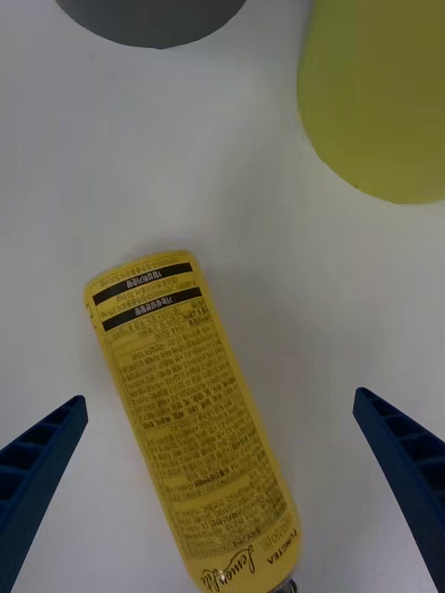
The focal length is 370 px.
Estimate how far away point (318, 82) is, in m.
0.207
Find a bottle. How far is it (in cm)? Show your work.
Position in the image: (184, 416)
Edge pixels: (142, 454), (255, 409)
Apparent size = sqrt((255 - 142)**2 + (454 - 409)**2) = 122 px
Actual size ~ 5.9 cm
Distance from the camera = focal length * actual size / apparent size = 370 * 5.9 / 122 = 17.9 cm
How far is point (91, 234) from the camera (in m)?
0.230
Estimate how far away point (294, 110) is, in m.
0.250
